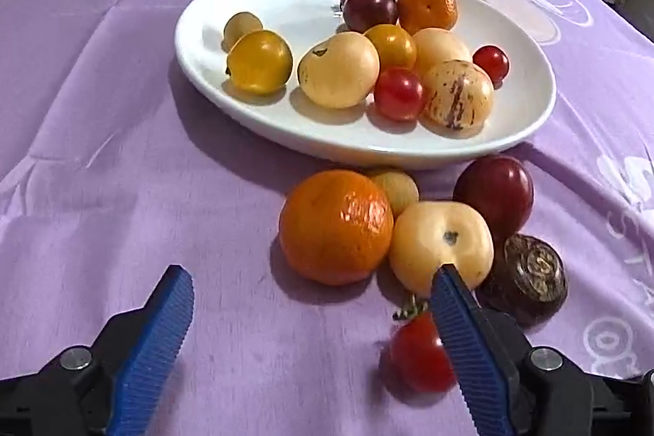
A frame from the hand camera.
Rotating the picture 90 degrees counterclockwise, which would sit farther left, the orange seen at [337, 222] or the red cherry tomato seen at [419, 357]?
the orange
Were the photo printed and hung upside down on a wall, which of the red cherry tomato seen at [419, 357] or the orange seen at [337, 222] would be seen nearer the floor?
the orange
